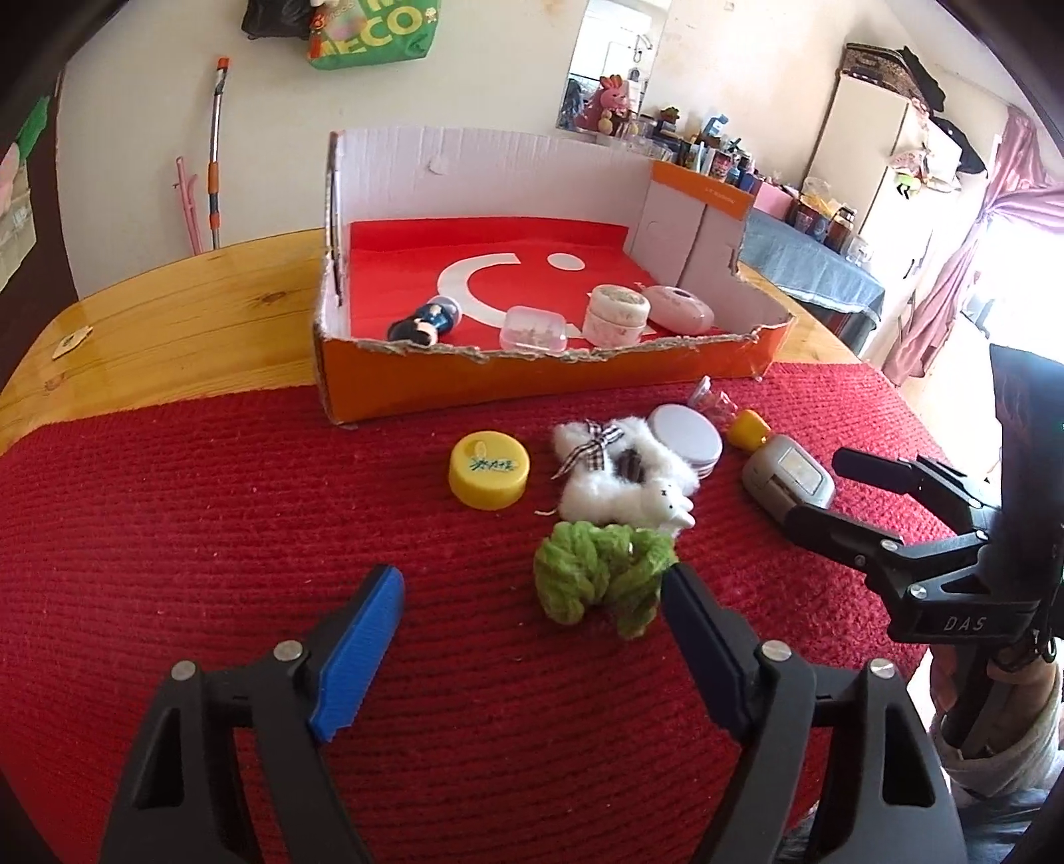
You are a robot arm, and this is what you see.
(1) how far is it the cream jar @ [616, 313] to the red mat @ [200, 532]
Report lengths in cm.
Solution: It comes to 22.5 centimeters.
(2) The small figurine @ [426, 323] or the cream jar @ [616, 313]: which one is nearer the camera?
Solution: Closer: the small figurine
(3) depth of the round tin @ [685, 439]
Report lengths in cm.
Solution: 17.7 centimeters from the camera.
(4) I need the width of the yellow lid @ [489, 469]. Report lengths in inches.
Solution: About 1.1 inches across.
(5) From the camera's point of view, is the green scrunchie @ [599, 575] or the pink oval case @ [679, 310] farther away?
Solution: Probably the pink oval case.
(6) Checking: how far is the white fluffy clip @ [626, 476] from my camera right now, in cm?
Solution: Looks like 15.4 centimeters.
